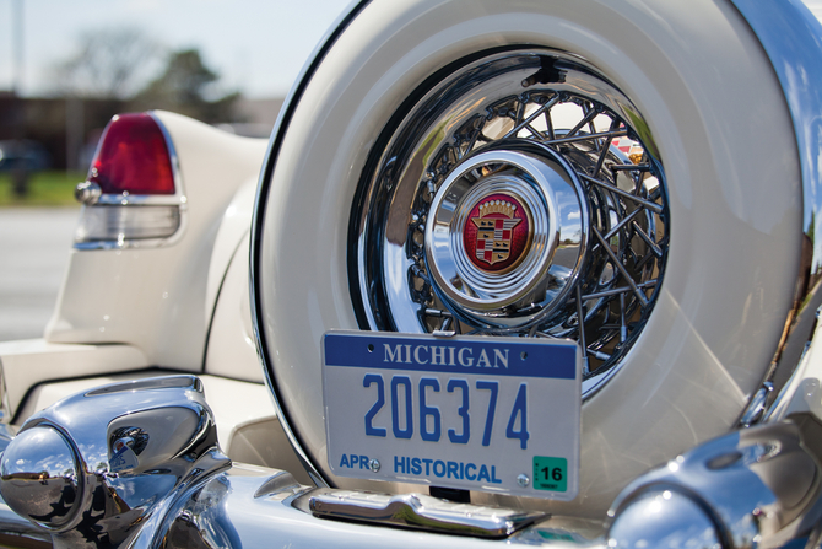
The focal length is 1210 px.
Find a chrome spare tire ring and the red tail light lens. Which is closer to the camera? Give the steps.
Chrome spare tire ring: at (513, 209), depth ~ 129.8 cm
Red tail light lens: at (133, 157), depth ~ 182.7 cm
Depths: 129.8 < 182.7
Answer: chrome spare tire ring
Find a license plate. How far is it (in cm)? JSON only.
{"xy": [453, 410], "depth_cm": 121.8}
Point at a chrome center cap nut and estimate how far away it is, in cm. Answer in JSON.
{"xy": [506, 236], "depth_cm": 129.5}
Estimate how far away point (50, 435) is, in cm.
134.3
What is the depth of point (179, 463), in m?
1.360
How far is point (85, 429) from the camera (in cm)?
133.6
